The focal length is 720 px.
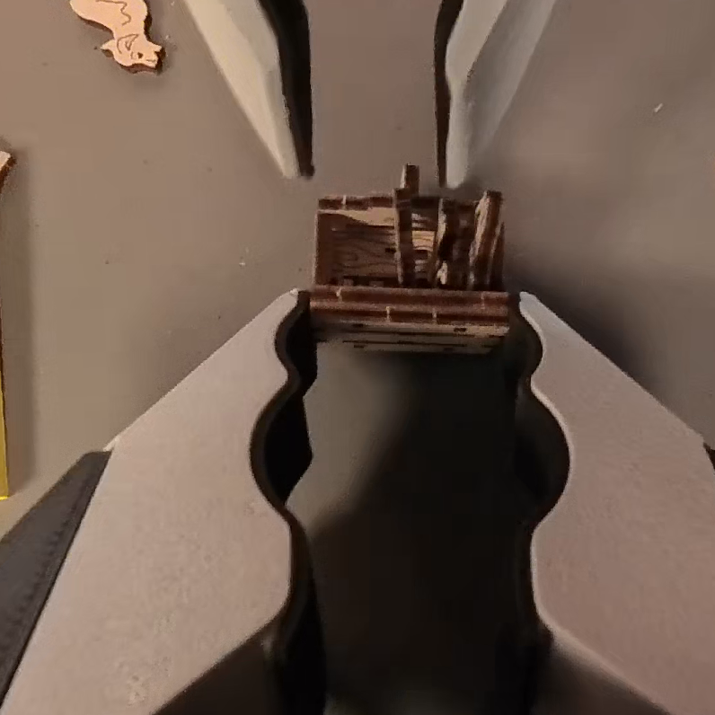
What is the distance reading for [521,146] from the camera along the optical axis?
165 millimetres

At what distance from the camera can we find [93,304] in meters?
0.16

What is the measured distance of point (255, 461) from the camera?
93 millimetres

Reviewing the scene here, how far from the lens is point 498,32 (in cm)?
10.4

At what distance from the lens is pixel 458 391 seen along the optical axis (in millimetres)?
148

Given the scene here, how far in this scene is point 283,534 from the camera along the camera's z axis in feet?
0.27

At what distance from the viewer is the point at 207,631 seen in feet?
0.23

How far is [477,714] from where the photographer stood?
129 millimetres

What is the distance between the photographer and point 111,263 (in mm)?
167
